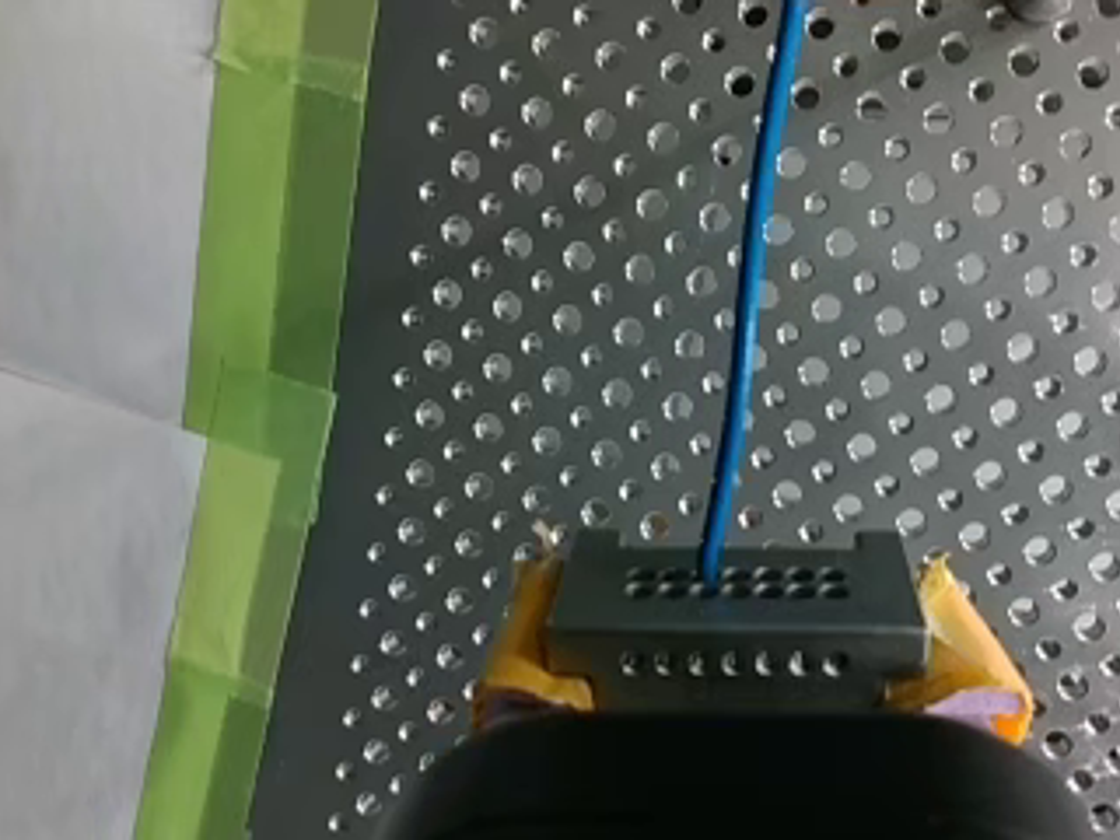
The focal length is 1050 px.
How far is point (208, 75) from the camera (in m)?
0.336
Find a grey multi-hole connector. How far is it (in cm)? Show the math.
Location: (785, 638)
Edge pixels: (551, 621), (922, 621)
Size in the image = 922 - 551 = 371 px
True size ≈ 4.2 cm
Distance from the camera = focal length * true size / size in the image = 1050 * 4.2 / 371 = 11.9 cm
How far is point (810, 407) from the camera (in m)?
0.330
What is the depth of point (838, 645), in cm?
11.6
